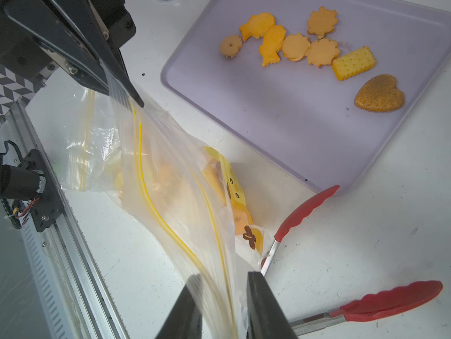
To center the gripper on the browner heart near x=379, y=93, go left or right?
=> right
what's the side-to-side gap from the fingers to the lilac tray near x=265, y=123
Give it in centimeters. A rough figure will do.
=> right by 8
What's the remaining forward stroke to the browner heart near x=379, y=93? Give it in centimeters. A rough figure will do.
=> 20
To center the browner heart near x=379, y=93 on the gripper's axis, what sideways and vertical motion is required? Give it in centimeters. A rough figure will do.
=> right by 21, then up by 7
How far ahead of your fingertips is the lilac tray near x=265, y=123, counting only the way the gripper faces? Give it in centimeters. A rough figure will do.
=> 23
